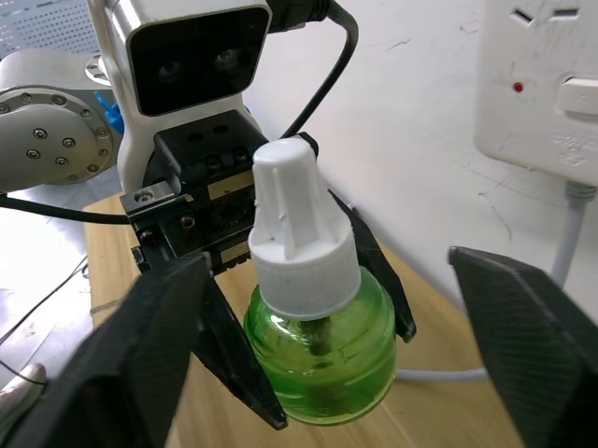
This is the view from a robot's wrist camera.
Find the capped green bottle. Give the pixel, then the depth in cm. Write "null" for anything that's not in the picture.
(318, 345), 10 cm

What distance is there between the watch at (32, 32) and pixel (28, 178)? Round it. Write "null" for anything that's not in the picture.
null

